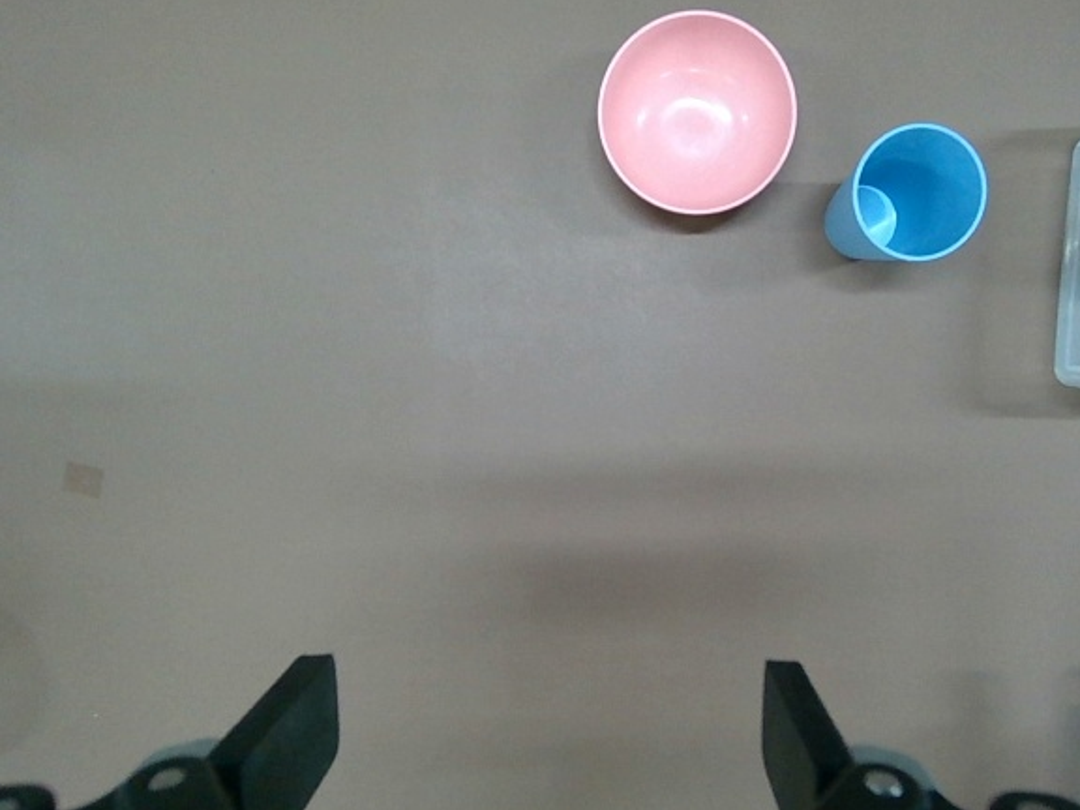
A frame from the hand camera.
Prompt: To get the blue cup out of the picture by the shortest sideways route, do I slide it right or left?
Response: right

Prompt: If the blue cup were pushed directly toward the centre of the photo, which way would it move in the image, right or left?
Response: left

